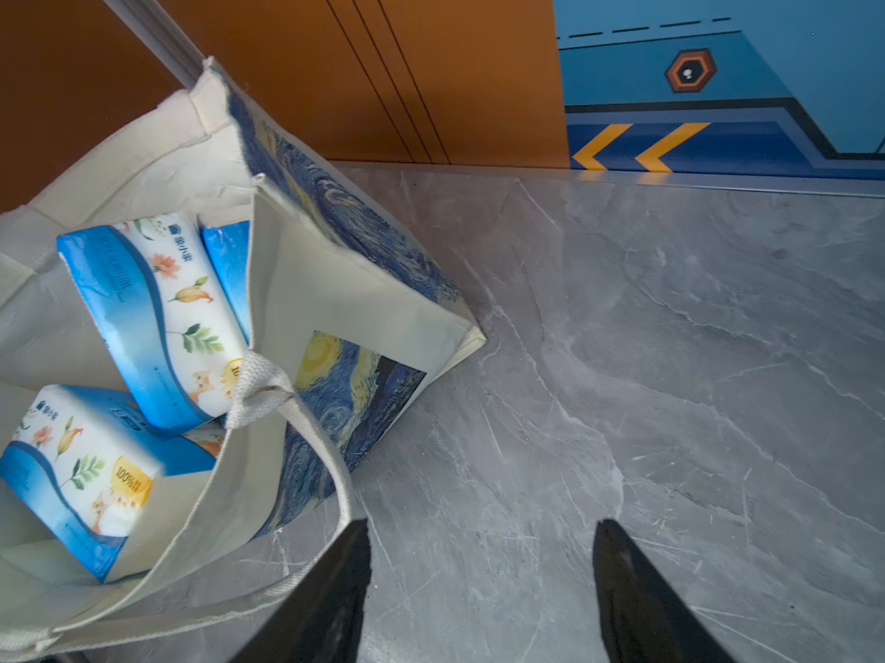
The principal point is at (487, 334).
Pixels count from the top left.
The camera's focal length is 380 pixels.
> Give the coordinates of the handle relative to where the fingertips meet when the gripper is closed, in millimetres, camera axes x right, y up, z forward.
-112, 19, 97
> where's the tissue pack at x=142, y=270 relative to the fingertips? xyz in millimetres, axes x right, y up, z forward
-215, 84, 141
